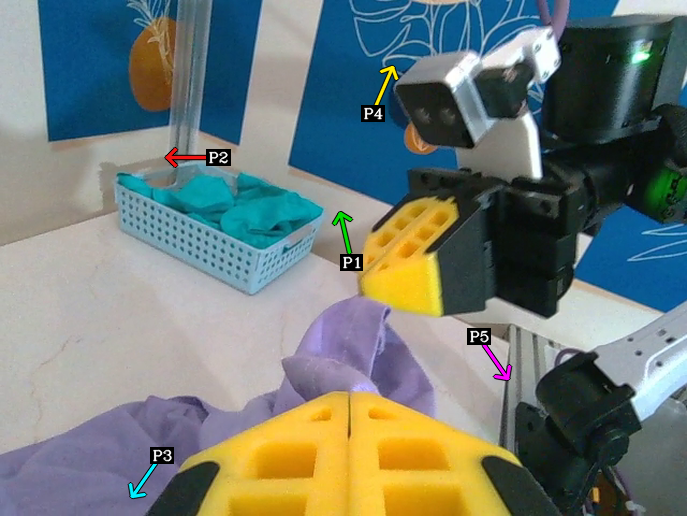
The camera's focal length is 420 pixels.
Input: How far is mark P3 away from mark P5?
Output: 51 centimeters
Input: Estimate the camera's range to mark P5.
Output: 62 centimeters
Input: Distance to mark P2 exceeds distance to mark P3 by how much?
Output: 55 centimeters
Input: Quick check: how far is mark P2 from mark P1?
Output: 38 centimeters
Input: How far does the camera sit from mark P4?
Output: 68 centimeters
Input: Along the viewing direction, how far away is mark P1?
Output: 80 centimeters
